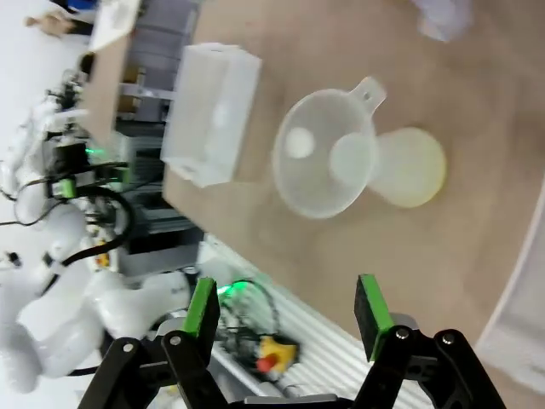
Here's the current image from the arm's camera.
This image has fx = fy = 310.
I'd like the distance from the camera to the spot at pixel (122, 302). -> Looks like 635 millimetres.
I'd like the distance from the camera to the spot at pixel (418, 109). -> Looks like 378 millimetres.
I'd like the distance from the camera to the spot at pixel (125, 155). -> Looks like 1578 millimetres.
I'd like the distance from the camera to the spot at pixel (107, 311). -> Looks like 620 millimetres.
